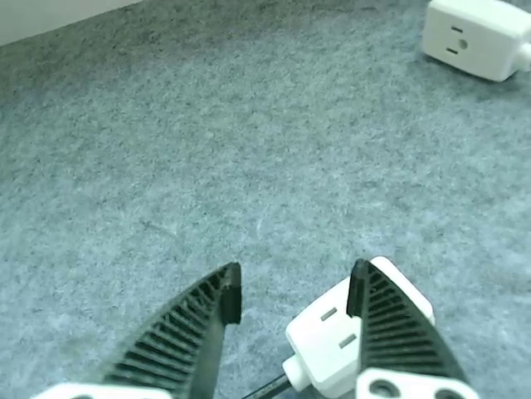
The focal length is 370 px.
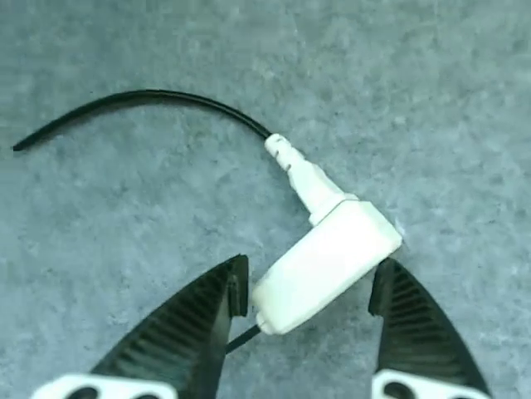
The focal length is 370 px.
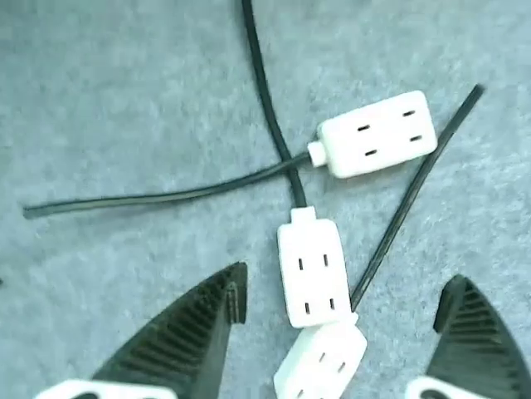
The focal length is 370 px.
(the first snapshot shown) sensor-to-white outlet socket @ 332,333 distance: 14 cm
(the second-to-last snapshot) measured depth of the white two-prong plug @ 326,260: 13 cm
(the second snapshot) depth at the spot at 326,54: 15 cm
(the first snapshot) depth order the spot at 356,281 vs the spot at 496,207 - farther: The spot at 496,207
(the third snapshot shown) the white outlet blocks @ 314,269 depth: 19 cm
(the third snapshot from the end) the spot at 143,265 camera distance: 21 cm
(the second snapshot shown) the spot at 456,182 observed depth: 14 cm
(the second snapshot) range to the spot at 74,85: 18 cm
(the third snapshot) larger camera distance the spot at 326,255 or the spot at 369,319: The spot at 369,319
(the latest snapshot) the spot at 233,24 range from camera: 19 cm
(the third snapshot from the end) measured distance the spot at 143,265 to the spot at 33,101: 23 cm
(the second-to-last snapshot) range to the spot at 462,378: 8 cm
